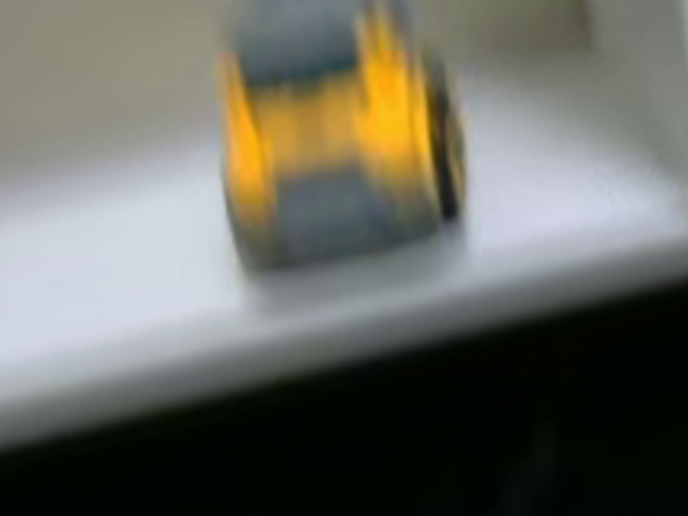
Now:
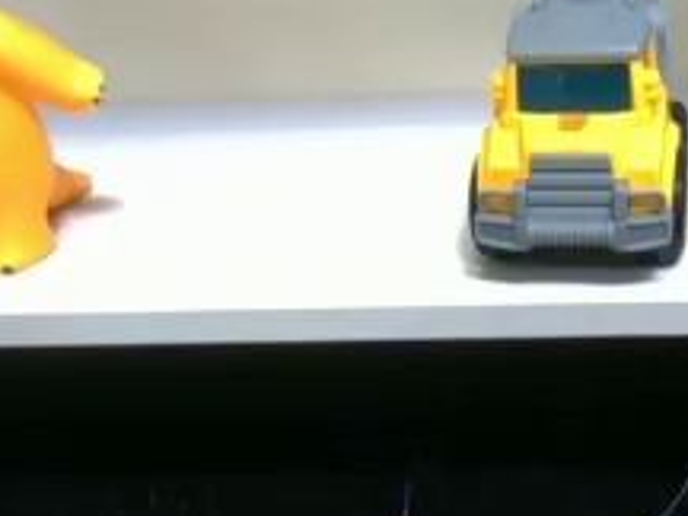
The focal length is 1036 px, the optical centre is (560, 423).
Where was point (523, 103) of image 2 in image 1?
[253, 100]
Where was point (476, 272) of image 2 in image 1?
[254, 296]
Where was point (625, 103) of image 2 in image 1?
[359, 88]
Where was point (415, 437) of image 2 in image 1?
[256, 476]
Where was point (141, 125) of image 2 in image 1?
out of view
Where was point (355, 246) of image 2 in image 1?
[125, 297]
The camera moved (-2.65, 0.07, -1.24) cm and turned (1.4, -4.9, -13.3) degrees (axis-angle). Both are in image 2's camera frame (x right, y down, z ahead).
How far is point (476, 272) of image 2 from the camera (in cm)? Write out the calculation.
Same point in image 1: (254, 296)
Lens distortion: small
With the camera's turn undone = (254, 296) rotated by (-1.4, 4.9, 13.3) degrees = (382, 268)
Parallax in x = 382 - 476 = -94 px
Pixels from centre = 382 - 560 = -178 px
Depth = (focal length * move right - pixels from centre * move ahead) / parallax = (1036 * (-2.65) - (-178) * (-1.24)) / (-94) = (-2745.4 - 220.72) / (-94) = -2966.12 / (-94) = 31.6 cm
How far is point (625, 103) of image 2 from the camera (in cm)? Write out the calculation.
Same point in image 1: (359, 88)
Lens distortion: small
With the camera's turn undone = (359, 88) rotated by (-1.4, 4.9, 13.3) degrees = (528, 92)
Parallax in x = 528 - 625 = -97 px
Pixels from centre = 528 - 560 = -32 px
Depth = (focal length * move right - pixels from centre * move ahead) / parallax = (1036 * (-2.65) - (-32) * (-1.24)) / (-97) = (-2745.4 - 39.68) / (-97) = -2785.08 / (-97) = 28.7 cm
